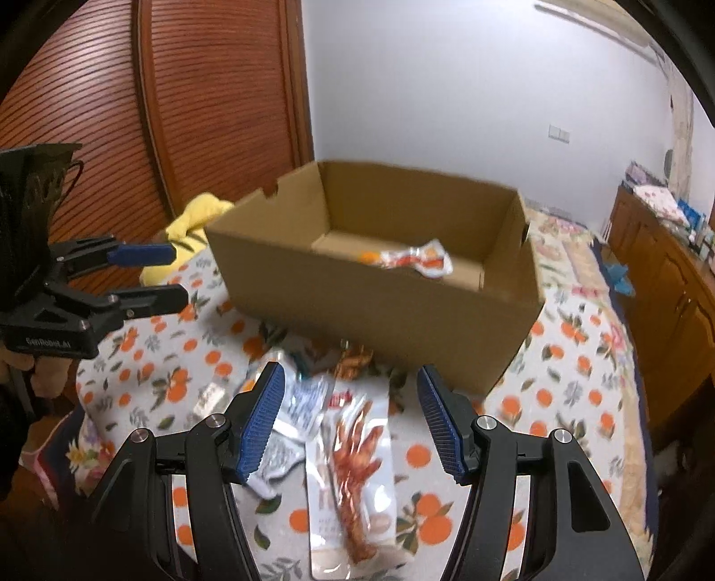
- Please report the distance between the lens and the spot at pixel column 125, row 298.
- Around 11.9 centimeters.
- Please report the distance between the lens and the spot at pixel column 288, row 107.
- Around 104.5 centimeters.
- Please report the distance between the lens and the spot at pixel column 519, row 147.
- Around 147.0 centimeters.
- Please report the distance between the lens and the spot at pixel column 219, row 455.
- Around 6.4 centimeters.
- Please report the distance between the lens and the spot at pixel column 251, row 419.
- Around 7.9 centimeters.
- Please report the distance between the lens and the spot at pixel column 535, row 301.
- Around 15.1 centimeters.
